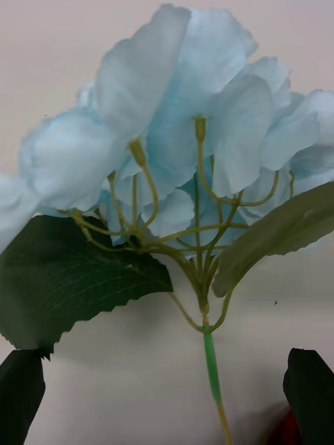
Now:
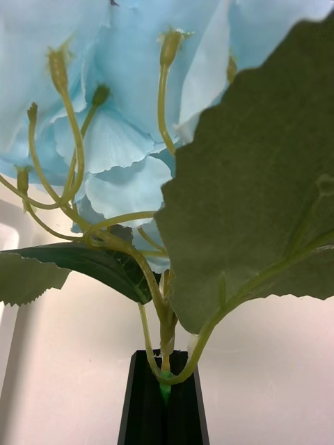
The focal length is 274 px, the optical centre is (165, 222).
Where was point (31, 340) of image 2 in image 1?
out of view
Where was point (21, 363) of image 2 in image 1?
out of view
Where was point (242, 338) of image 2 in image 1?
out of view
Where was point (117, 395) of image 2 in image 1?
out of view
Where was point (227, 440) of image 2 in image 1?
out of view
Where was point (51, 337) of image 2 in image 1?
out of view
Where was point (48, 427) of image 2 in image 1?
out of view
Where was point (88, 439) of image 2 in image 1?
out of view
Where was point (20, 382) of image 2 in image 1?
out of view
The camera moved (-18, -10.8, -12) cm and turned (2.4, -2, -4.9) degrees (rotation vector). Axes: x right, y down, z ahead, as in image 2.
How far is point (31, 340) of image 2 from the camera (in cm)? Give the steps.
Same point in image 1: out of view, so can't triangulate
Depth ≈ 25.9 cm
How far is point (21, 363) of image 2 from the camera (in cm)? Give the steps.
Same point in image 1: out of view, so can't triangulate
Depth ≈ 25.5 cm
